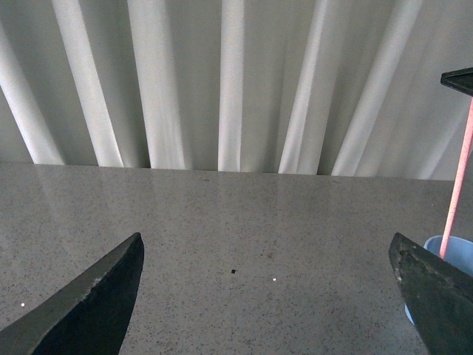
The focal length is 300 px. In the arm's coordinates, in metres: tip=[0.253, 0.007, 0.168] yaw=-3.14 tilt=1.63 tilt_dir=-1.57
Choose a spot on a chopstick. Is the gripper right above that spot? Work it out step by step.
Chopstick: pixel (458, 186)
Spot straight below the gripper: below the picture
Gap right in the picture ≈ 0.210 m
Gap up in the picture ≈ 0.173 m
Picture right, in the arm's axes = (cos(yaw), sin(yaw)) = (cos(-3.14), sin(-3.14)) = (-1.000, -0.002)
Picture up, in the arm's axes = (-sin(yaw), cos(yaw)) = (0.002, -1.000)
Move = gap right · picture right + gap up · picture up = 0.210 · (-1.000, -0.002) + 0.173 · (0.002, -1.000) = (-0.210, -0.173) m
New position = tip + move = (0.253, 0.007) + (-0.210, -0.173) = (0.043, -0.166) m
Length of the move = √((-0.210)² + (-0.173)²) = 0.272 m
Lined up (within 0.02 m)? 0.272 ≥ 0.02, so no
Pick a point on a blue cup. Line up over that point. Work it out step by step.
Blue cup: pixel (460, 255)
Spot straight below the gripper: below the picture
Gap right in the picture ≈ 0.260 m
Gap up in the picture ≈ 0.190 m
Picture right, in the arm's axes = (cos(yaw), sin(yaw)) = (cos(-3.14), sin(-3.14)) = (-1.000, -0.002)
Picture up, in the arm's axes = (-sin(yaw), cos(yaw)) = (0.002, -1.000)
Move = gap right · picture right + gap up · picture up = 0.260 · (-1.000, -0.002) + 0.190 · (0.002, -1.000) = (-0.260, -0.191) m
New position = tip + move = (0.253, 0.007) + (-0.260, -0.191) = (-0.007, -0.184) m
Length of the move = √((-0.260)² + (-0.191)²) = 0.323 m
Lined up before moving (within 0.02 m)? 0.323 ≥ 0.02, so no
